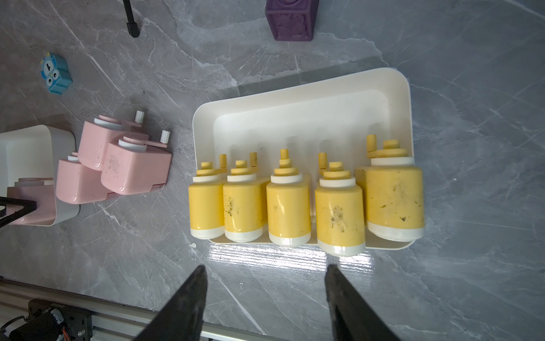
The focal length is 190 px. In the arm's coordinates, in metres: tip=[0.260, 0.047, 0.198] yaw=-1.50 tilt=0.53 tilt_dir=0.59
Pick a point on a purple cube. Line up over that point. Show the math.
Purple cube: pixel (290, 14)
Where the gripper would land: (296, 219)
Error right in the image ≈ -0.014 m
Error up in the image ≈ 0.219 m
Image right, in the arm's axes = (cos(yaw), sin(yaw)) = (cos(-1.50), sin(-1.50)) = (0.071, -0.997)
Image up, in the arm's axes = (-sin(yaw), cos(yaw)) = (0.997, 0.071)
Move = error right * image right + error up * image up = -0.014 * (0.071, -0.997) + 0.219 * (0.997, 0.071) = (0.217, 0.030) m
Target = tip + move = (0.260, 0.047) + (0.217, 0.030) = (0.477, 0.077) m
Distance to move = sqrt(0.217^2 + 0.030^2) = 0.219 m
Lined up already (within 0.02 m)? 0.219 >= 0.02, so no
